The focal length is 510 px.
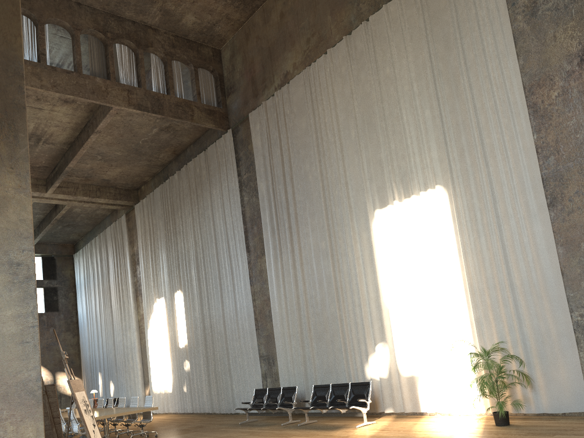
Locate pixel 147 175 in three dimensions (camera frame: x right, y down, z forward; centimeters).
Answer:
(-573, -168, 2067)

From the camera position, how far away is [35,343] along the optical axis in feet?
16.6

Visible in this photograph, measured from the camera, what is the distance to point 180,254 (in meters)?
18.3

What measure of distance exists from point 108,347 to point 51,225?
6.15 m

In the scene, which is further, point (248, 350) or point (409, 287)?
point (248, 350)

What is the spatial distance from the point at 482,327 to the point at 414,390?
203 cm

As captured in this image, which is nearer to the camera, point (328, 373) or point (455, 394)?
point (455, 394)

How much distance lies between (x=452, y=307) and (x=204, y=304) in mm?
9440

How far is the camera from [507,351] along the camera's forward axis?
7.89m

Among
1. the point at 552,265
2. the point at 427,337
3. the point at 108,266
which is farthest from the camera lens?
the point at 108,266

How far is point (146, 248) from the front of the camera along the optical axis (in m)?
20.6

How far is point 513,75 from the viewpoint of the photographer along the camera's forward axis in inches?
362

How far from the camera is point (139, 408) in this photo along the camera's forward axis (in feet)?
38.8

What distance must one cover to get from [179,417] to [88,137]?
947 cm

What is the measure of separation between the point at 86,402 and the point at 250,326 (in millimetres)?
9269

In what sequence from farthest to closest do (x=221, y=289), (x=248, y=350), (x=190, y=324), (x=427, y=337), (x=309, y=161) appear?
(x=190, y=324) > (x=221, y=289) > (x=248, y=350) > (x=309, y=161) > (x=427, y=337)

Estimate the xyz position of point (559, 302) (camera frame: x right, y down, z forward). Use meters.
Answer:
(4.31, 1.35, 8.12)

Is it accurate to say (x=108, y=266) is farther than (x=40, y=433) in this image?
Yes

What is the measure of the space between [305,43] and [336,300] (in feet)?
22.1

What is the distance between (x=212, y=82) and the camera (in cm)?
1720

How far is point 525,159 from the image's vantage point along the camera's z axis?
8.85 m

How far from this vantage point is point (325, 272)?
12.4m

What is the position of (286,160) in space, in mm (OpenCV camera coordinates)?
(-138, -1519, 13869)
